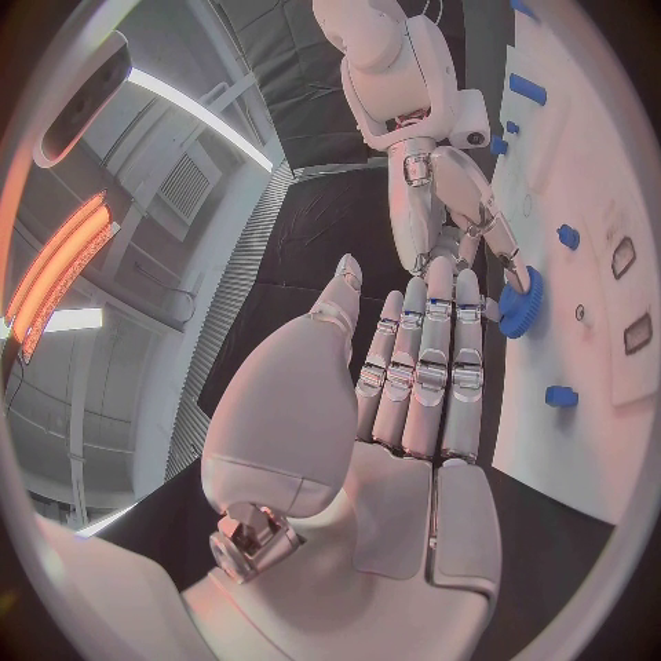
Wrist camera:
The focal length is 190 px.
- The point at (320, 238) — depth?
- ~40.0 inches
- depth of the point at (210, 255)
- ~64.9 inches
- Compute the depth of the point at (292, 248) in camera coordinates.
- ~42.7 inches
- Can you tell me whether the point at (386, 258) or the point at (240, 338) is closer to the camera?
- The point at (386, 258)
